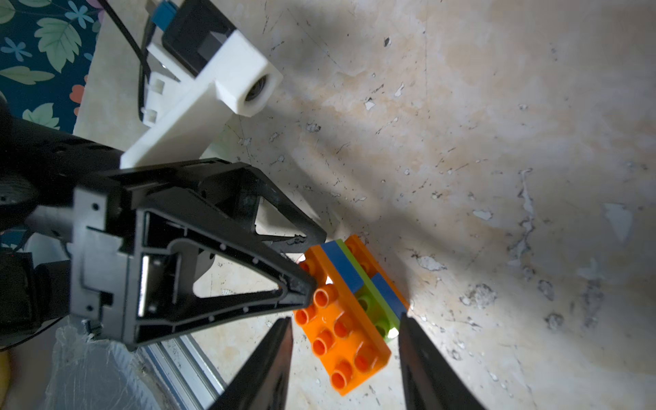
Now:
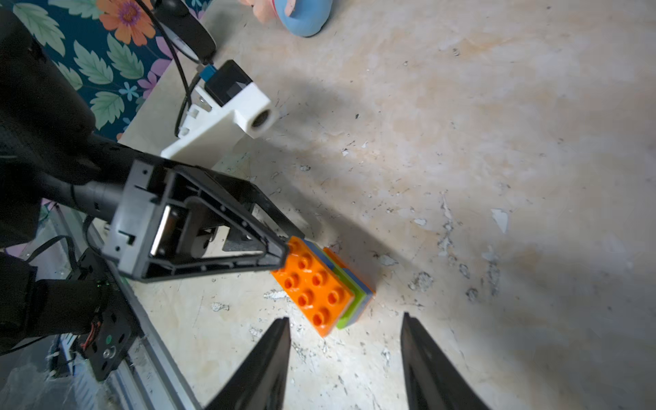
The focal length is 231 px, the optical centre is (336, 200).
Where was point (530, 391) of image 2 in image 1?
out of view
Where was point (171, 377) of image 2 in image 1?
[195, 356]
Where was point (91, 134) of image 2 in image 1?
moved
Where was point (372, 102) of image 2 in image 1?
[412, 15]
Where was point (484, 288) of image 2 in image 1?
[574, 315]
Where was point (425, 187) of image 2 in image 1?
[494, 162]
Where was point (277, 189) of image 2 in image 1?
[278, 158]
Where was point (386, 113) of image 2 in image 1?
[436, 34]
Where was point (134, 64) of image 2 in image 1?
out of view
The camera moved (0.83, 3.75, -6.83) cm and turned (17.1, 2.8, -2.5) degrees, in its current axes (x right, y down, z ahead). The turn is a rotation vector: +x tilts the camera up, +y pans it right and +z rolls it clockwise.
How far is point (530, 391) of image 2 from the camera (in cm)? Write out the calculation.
Same point in image 1: out of view, so can't triangulate
Depth by eye ≈ 15.3 cm
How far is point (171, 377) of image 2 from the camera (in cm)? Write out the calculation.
Same point in image 1: (195, 356)
Lens distortion: small, but non-square pixels can throw off triangulation
Depth by eye ≈ 26.0 cm
